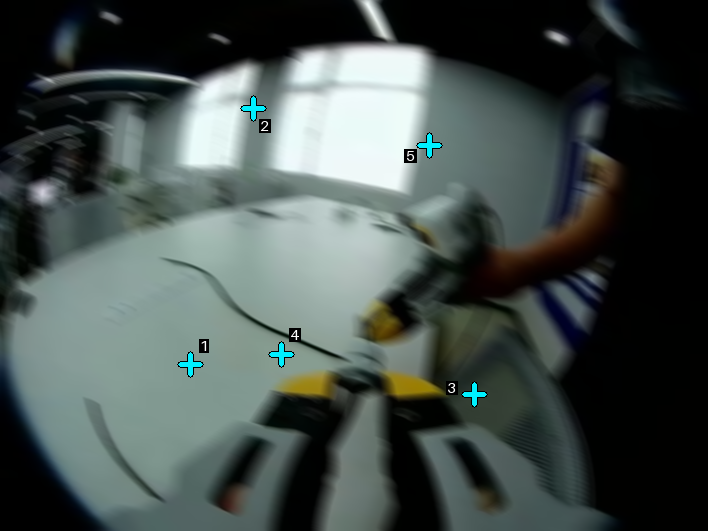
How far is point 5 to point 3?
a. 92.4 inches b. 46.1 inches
a.
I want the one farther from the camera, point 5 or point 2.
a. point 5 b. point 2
b.
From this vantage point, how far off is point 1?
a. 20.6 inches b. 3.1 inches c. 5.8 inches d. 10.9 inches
d.
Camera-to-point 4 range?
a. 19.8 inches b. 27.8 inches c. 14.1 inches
c.
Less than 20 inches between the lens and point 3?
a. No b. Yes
b.
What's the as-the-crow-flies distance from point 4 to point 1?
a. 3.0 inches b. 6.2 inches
b.
